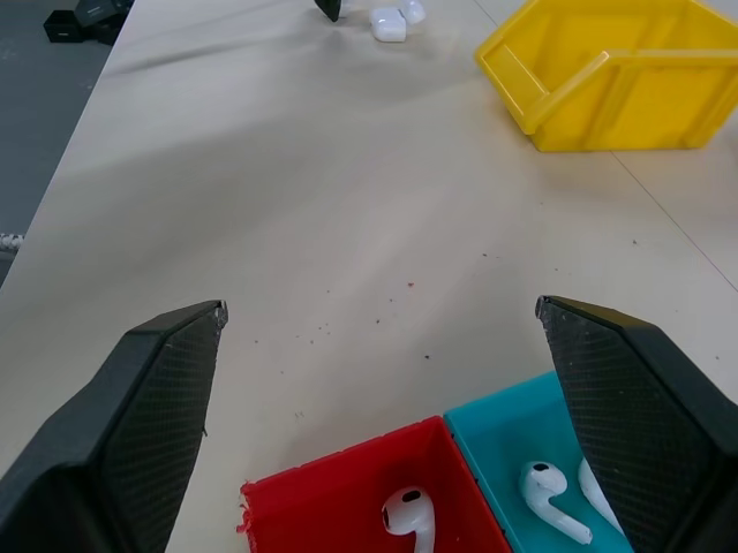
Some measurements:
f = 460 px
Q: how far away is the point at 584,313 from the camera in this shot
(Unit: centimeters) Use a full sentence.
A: The photo places the point at 584,313 at a depth of 8.7 centimetres.
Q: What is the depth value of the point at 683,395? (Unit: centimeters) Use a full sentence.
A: The depth at the point at 683,395 is 6.3 centimetres.
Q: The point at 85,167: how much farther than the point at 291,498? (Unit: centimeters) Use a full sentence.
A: Relative to the point at 291,498, the point at 85,167 is further back by 14.8 centimetres.
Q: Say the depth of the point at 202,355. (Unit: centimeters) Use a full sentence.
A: As far as I can tell, the point at 202,355 is 8.9 centimetres from the camera.
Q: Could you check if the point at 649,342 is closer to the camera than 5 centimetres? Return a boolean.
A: False
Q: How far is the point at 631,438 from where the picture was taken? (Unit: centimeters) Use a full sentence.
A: The distance from the camera to the point at 631,438 comes out to 7.1 centimetres.
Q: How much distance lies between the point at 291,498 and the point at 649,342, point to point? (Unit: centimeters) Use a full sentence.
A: The point at 291,498 and the point at 649,342 sit about 13.2 centimetres from each other.
